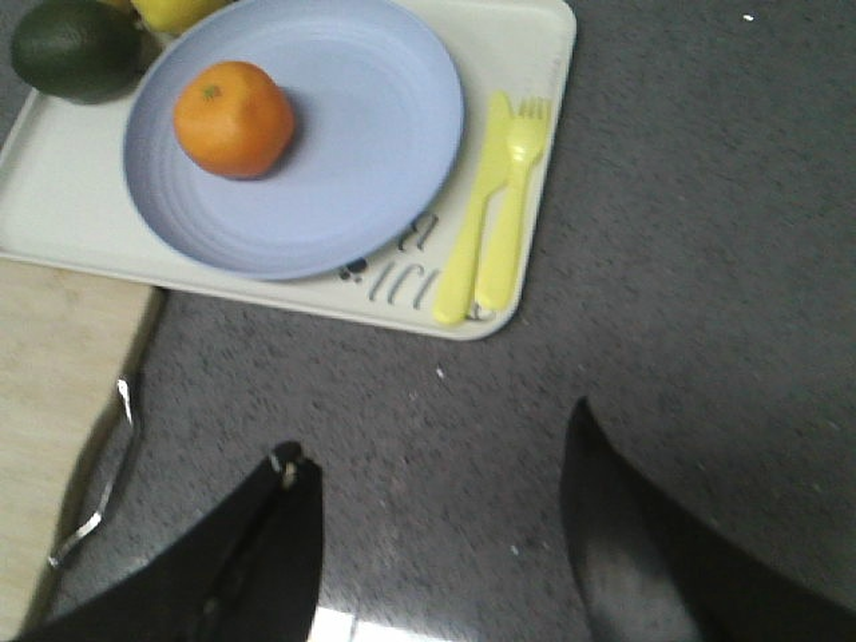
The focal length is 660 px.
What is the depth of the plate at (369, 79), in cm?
44.5
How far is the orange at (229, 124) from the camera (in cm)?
41.4
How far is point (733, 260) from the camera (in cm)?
40.2
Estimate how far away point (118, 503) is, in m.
0.388
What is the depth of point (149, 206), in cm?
43.2
